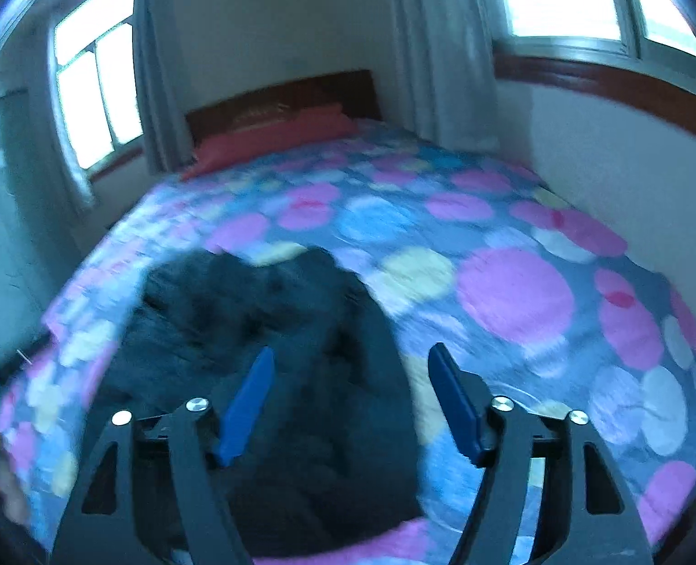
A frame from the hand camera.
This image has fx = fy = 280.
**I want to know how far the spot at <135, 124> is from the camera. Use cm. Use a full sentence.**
The spot at <135, 124> lies at roughly 137.7 centimetres from the camera.

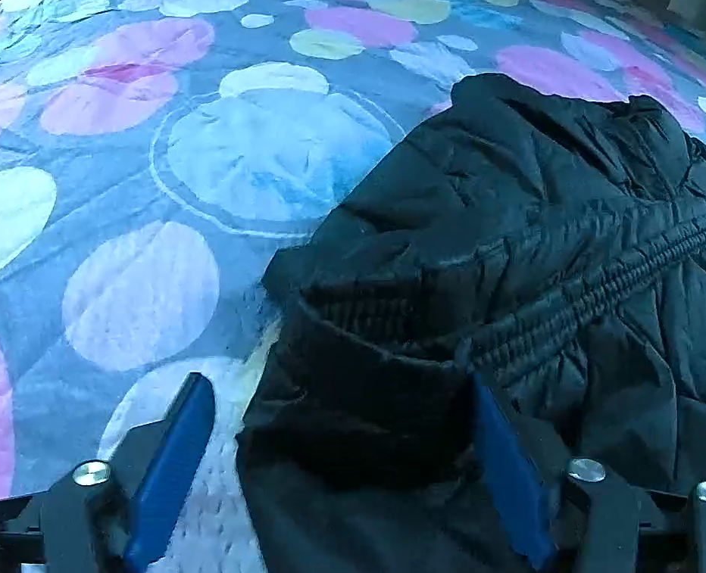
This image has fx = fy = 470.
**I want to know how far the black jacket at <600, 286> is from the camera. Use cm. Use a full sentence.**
The black jacket at <600, 286> lies at roughly 18.1 centimetres from the camera.

